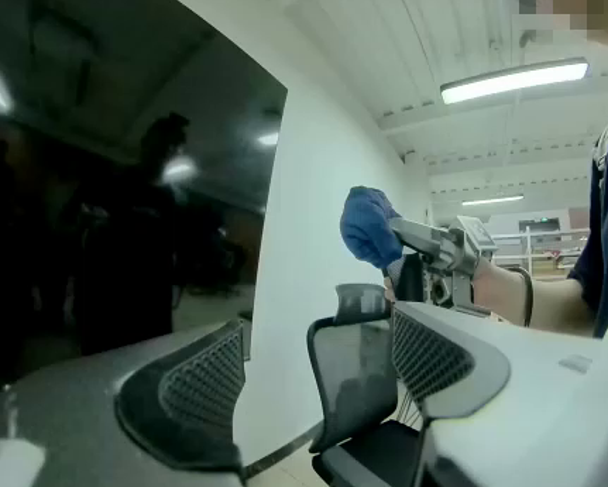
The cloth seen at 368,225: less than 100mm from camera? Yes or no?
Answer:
no
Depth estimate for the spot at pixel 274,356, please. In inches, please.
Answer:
41.0in
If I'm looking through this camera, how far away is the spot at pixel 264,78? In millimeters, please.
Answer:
440mm
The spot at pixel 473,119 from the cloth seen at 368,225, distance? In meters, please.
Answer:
2.686m
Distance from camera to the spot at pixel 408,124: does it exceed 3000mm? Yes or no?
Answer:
no
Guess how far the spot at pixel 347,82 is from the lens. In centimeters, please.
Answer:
155.7cm
